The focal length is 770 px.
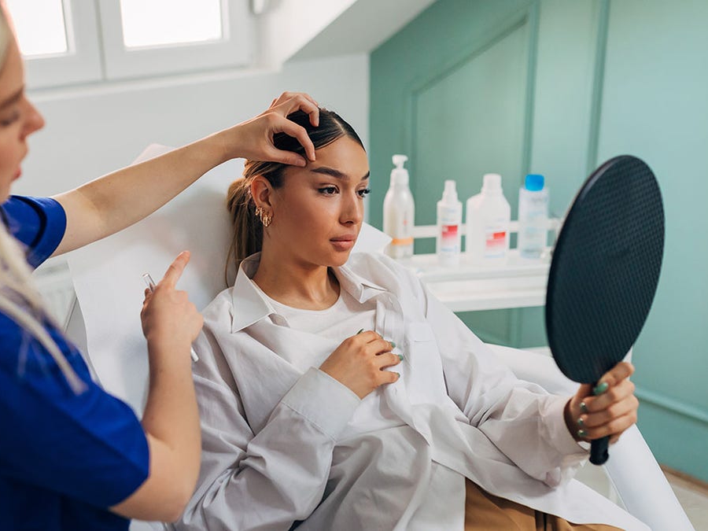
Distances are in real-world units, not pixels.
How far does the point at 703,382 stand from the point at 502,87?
980 millimetres

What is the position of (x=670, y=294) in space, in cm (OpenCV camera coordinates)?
(81, 7, 200)

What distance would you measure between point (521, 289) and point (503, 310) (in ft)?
1.90

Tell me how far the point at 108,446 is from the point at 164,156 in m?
0.65

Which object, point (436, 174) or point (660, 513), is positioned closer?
point (660, 513)

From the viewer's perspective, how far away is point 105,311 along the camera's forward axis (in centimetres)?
121

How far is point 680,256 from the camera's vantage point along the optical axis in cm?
196

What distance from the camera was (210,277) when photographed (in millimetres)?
1377

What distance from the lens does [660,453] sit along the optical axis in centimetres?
213

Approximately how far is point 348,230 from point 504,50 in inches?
48.2

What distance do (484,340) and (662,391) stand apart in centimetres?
64

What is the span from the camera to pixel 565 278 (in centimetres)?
76

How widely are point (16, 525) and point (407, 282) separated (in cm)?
79

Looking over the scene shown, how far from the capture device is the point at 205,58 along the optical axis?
2411 millimetres

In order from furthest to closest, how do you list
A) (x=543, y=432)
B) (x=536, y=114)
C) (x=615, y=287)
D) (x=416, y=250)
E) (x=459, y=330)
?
(x=416, y=250) → (x=536, y=114) → (x=459, y=330) → (x=543, y=432) → (x=615, y=287)

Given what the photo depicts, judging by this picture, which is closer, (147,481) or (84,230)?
(147,481)

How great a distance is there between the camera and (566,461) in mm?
1053

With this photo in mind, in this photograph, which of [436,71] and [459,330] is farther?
[436,71]

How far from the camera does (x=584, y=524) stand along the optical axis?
1.13m

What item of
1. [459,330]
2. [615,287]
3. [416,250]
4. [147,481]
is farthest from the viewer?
[416,250]

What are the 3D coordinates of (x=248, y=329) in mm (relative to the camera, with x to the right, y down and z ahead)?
(-163, 99, 1197)

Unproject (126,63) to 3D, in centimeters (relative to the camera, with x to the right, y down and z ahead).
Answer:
(-67, -60, 227)

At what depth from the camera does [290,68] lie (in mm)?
2408
